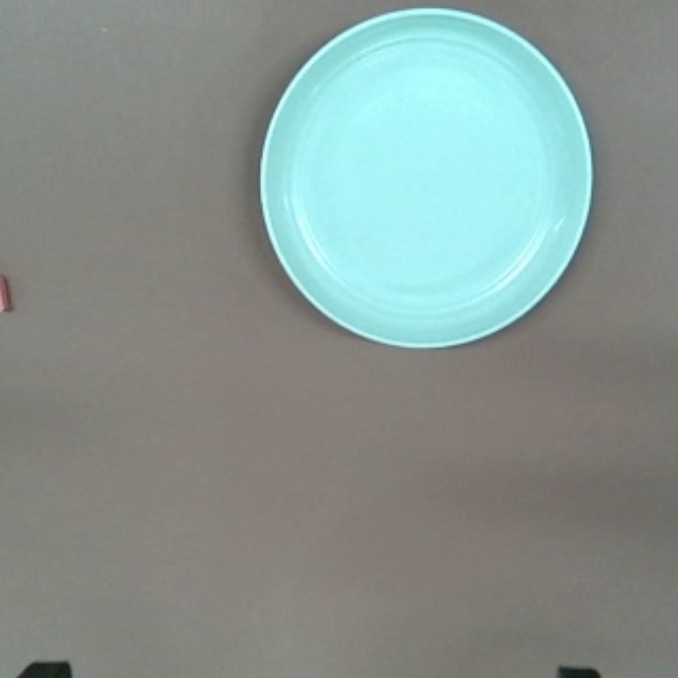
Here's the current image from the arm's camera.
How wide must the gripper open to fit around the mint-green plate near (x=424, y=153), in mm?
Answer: Somewhere near 198 mm.
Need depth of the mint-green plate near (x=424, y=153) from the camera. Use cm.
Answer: Around 50.5 cm.
